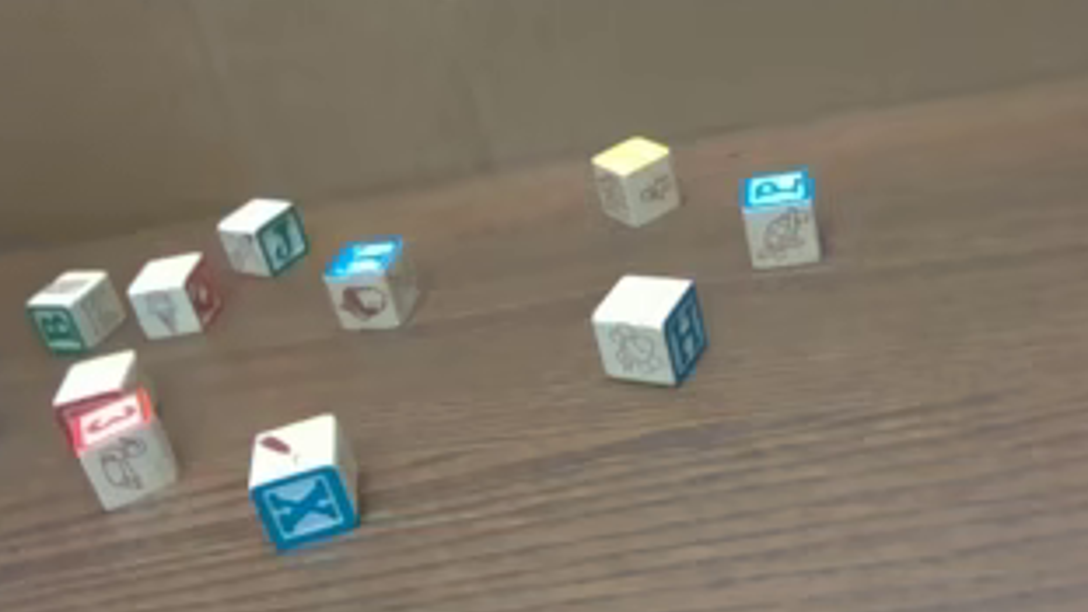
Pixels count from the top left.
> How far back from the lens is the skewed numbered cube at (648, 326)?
Depth: 16.6 inches.
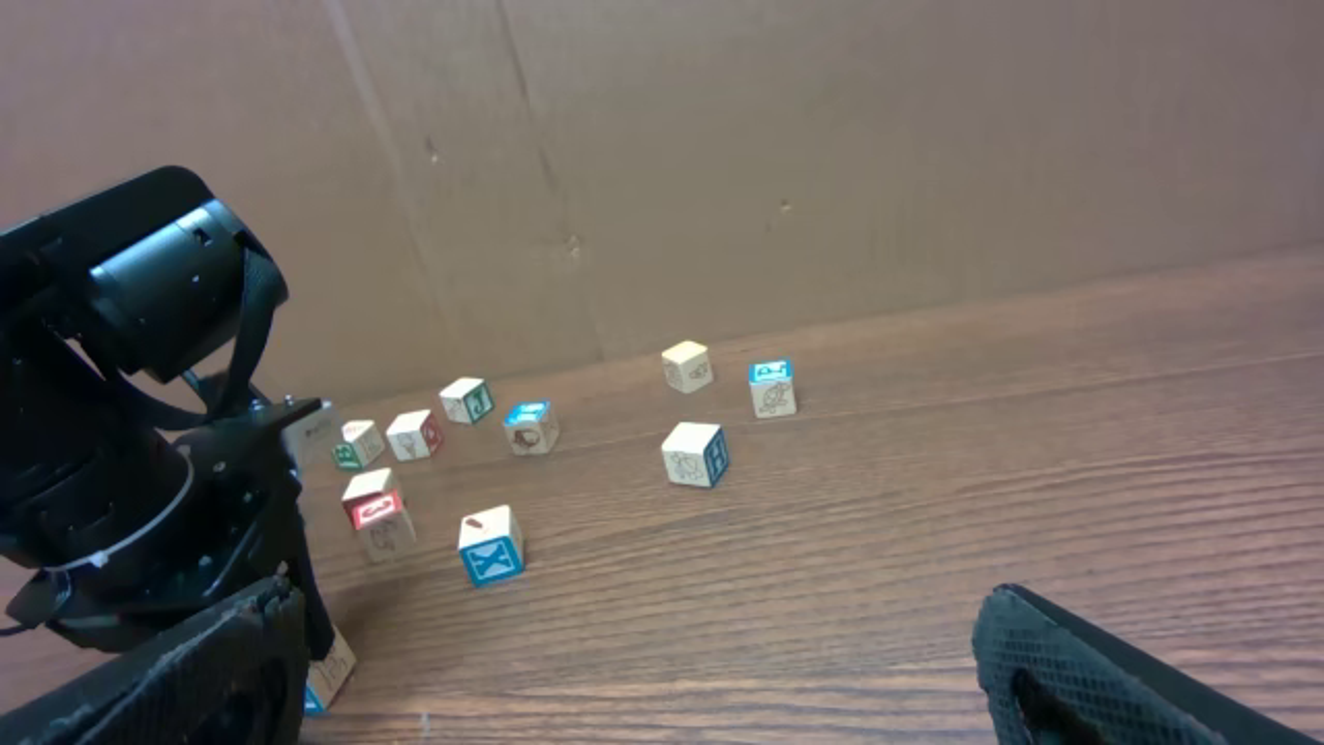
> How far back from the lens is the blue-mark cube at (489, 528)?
Depth: 15.6 inches.
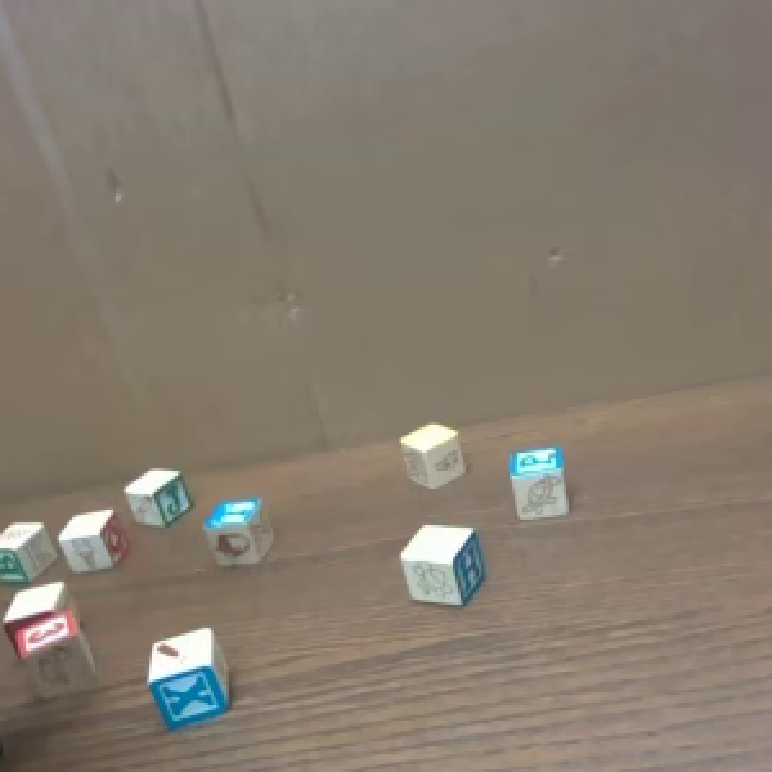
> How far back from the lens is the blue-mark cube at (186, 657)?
Depth: 15.6 inches.
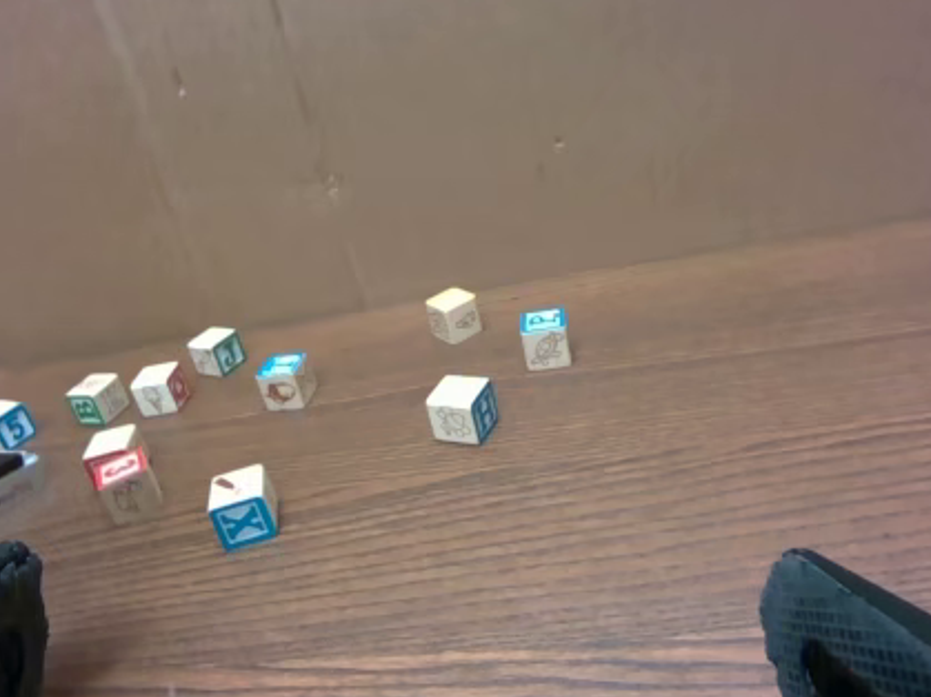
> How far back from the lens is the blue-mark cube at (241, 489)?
Depth: 15.6 inches.
